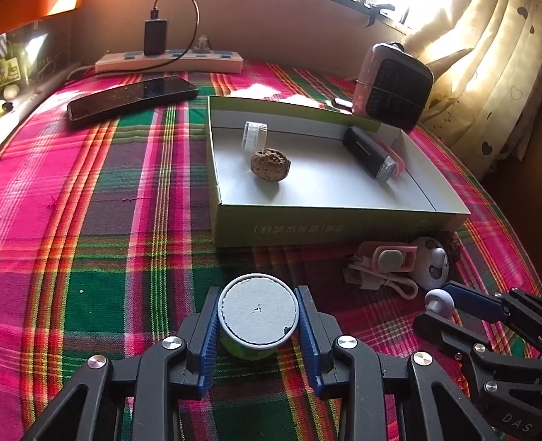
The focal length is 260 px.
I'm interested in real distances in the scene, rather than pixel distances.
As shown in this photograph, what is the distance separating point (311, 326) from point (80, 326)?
4.54 inches

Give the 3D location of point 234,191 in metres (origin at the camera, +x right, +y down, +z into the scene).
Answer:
(-0.026, -0.021, 0.183)

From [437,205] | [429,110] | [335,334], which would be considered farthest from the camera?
[429,110]

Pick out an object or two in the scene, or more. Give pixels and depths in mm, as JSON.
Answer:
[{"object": "green jar", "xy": [256, 315], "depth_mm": 96}]

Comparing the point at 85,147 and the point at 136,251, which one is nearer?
the point at 136,251

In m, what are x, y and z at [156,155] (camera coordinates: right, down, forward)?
(-0.096, -0.056, 0.197)

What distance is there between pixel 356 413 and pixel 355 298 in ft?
0.35

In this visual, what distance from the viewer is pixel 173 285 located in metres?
0.13

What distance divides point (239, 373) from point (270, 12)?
622 millimetres

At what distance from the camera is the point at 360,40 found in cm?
49.5

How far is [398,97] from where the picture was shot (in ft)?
1.02

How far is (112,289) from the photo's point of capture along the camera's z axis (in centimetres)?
11.6

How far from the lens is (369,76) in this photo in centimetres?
30.2

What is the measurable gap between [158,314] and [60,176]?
0.492 feet

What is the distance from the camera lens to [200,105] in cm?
27.0

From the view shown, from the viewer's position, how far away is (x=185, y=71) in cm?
35.5

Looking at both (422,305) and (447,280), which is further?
(447,280)

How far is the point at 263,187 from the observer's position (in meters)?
0.19
